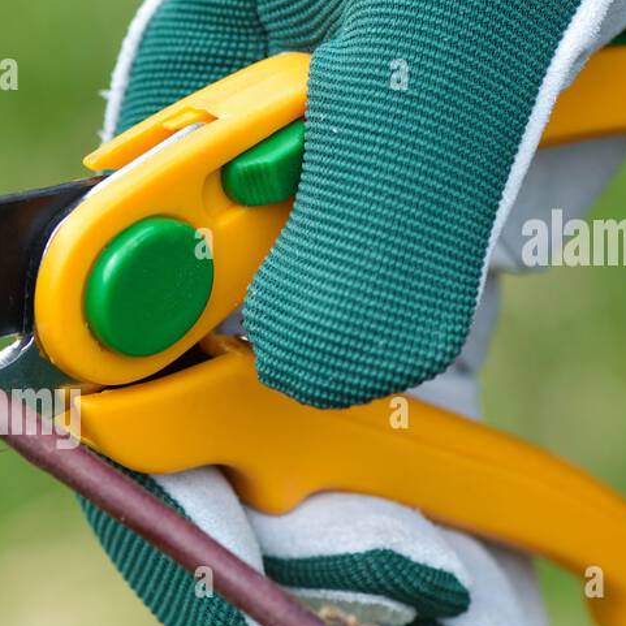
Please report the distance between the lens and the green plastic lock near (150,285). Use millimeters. 453 millimetres.
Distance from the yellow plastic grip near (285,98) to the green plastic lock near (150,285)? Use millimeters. 42 millimetres.
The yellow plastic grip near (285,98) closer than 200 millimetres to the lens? No.
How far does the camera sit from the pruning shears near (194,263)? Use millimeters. 457 millimetres.
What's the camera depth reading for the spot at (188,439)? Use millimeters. 476 millimetres.
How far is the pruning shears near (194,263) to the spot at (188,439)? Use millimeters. 36 millimetres.
